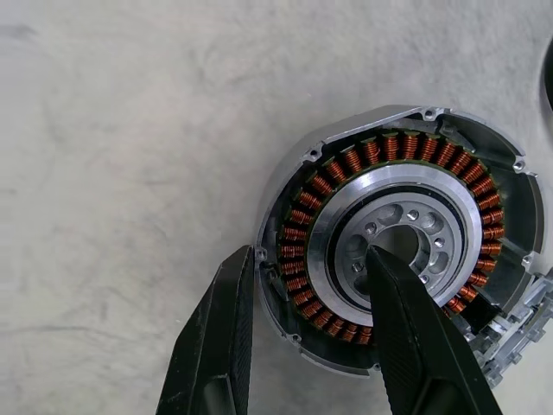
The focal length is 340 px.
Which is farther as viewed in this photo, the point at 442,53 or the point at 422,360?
the point at 442,53

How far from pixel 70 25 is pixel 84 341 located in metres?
0.09

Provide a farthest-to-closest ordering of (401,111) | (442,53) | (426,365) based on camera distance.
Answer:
(442,53)
(401,111)
(426,365)

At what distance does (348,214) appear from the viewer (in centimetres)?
9.4

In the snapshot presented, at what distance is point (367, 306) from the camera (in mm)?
105

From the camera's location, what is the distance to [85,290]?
10.5 cm

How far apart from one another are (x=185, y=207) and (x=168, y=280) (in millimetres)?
25

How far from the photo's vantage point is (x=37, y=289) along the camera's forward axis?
10.1 centimetres

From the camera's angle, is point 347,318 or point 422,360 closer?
point 422,360

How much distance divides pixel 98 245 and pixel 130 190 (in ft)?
0.06

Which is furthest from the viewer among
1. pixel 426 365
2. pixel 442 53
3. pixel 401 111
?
pixel 442 53

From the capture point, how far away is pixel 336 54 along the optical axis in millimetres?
115

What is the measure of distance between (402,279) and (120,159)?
0.275ft

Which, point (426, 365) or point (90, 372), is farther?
point (90, 372)

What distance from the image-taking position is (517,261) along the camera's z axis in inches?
4.54

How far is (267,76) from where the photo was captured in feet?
0.35

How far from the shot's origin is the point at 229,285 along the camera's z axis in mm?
77

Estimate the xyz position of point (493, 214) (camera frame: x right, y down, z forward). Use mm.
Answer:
(67, 2, 102)

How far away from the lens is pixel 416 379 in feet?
0.20

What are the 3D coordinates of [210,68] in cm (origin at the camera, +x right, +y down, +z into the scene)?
(-1.9, -4.2, 10.3)

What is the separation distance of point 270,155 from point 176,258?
0.04 metres

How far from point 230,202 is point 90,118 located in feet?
0.15

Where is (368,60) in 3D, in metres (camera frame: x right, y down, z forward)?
(0.034, -0.051, 0.119)
